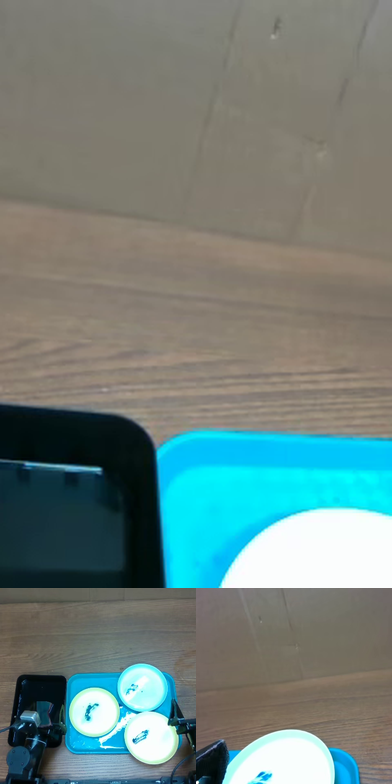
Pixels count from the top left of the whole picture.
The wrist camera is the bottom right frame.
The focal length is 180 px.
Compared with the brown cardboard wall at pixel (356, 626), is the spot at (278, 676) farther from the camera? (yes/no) Yes
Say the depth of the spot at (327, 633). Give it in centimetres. 57.2 cm
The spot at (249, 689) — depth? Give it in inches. 28.4 in
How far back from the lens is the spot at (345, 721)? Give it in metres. 0.389 m
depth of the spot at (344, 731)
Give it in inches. 14.2 in
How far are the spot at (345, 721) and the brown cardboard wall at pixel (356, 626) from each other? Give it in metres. 0.320 m
